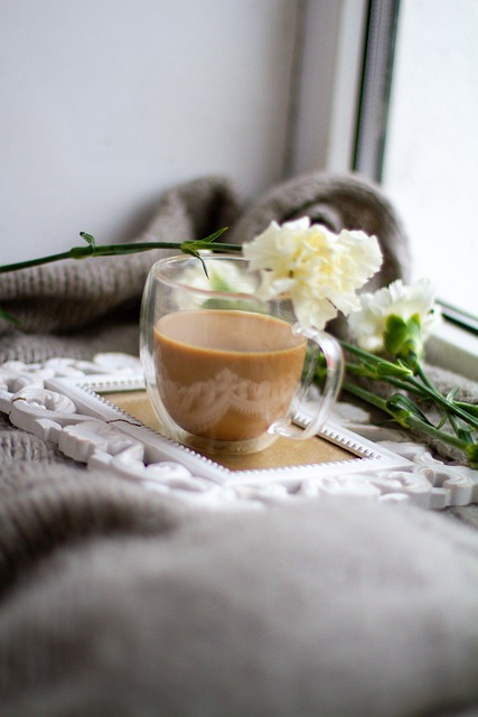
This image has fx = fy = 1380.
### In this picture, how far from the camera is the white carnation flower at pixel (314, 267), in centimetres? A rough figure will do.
69

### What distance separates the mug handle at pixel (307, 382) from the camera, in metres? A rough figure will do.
0.77

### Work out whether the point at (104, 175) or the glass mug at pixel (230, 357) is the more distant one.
point at (104, 175)

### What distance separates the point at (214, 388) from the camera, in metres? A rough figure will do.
0.74

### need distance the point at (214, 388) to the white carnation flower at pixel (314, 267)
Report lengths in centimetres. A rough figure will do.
9

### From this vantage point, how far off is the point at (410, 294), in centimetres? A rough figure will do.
83

